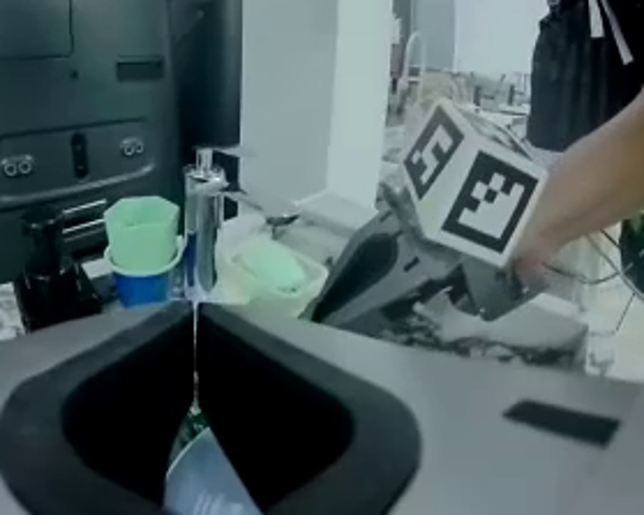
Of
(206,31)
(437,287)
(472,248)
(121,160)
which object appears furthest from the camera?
(206,31)

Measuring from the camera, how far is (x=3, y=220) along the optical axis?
1.433 ft

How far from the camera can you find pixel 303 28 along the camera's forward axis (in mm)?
525

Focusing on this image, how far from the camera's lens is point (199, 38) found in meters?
0.799

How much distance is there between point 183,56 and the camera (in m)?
0.836

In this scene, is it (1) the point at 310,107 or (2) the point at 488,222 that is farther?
(1) the point at 310,107

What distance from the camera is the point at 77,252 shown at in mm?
580

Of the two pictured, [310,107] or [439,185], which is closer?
[439,185]

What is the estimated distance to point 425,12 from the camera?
4.323 m

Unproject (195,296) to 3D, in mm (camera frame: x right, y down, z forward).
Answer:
(-135, 48, 377)

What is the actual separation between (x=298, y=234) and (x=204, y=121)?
589 millimetres

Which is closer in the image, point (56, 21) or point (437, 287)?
point (437, 287)

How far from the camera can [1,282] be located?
0.484m

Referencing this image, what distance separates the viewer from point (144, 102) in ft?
1.880

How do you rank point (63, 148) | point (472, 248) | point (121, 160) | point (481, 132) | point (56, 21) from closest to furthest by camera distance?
1. point (481, 132)
2. point (472, 248)
3. point (56, 21)
4. point (63, 148)
5. point (121, 160)

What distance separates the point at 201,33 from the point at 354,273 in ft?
2.812

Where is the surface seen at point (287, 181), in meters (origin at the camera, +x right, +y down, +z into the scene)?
(-0.064, -0.147, 0.681)

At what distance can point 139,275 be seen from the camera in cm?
28.3

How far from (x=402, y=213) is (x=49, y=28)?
0.588m

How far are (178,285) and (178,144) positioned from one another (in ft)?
1.507

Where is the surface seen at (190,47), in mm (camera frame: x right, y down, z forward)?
(-350, -593, 817)

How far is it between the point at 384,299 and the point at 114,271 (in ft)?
0.740

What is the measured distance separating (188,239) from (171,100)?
456 millimetres
